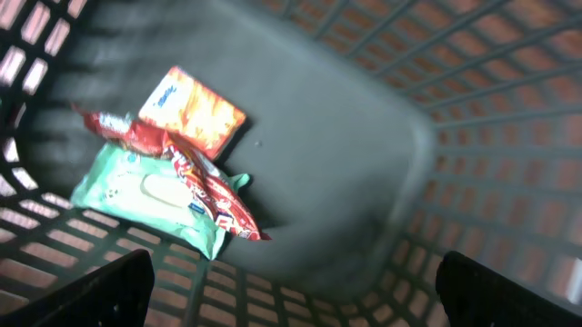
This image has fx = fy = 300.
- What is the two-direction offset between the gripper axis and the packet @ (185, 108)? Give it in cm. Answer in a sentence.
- You'd go 9.1 cm to the left and 0.4 cm up.
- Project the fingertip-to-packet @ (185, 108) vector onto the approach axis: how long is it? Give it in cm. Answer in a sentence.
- I'd say 17.5 cm.
